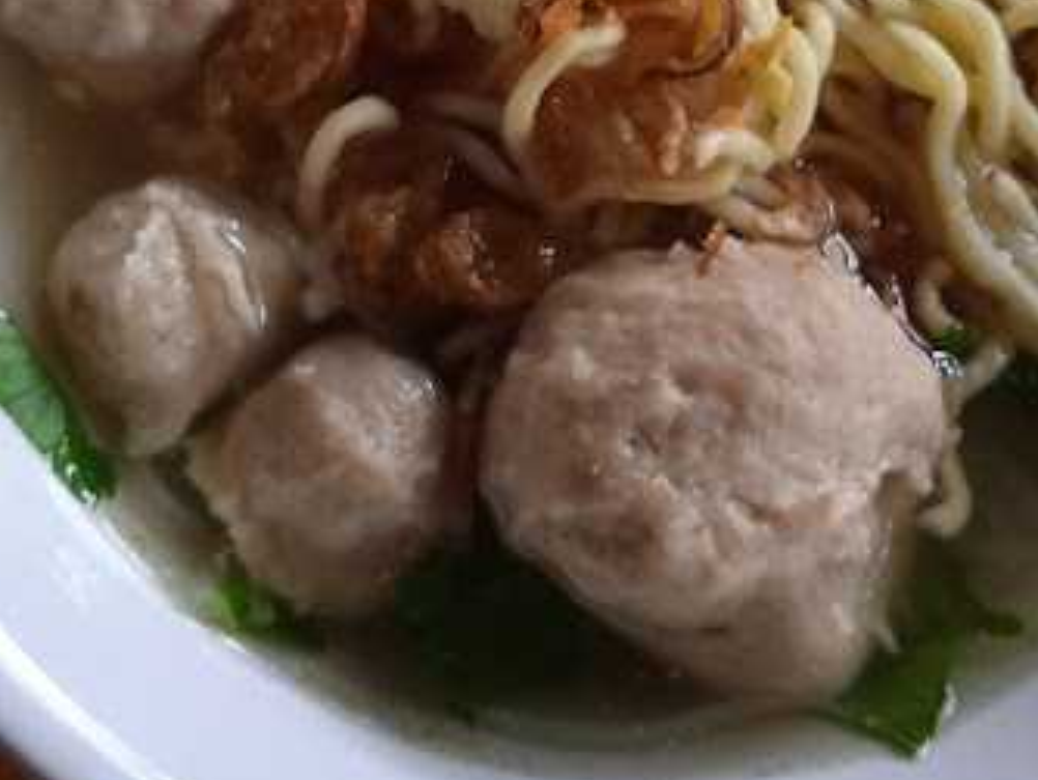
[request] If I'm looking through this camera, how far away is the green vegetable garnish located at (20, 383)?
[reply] 38.7 cm.
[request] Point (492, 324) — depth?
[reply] 41.2 cm.
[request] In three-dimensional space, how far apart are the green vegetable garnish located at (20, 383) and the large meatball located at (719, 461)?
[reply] 8.6 cm.
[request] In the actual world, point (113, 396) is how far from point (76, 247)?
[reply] 2.0 cm.
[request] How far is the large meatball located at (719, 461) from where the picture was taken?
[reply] 38.1 cm.
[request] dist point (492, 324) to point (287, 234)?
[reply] 3.0 cm.
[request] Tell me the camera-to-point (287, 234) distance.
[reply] 41.6 cm.
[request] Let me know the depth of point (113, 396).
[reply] 39.7 cm.
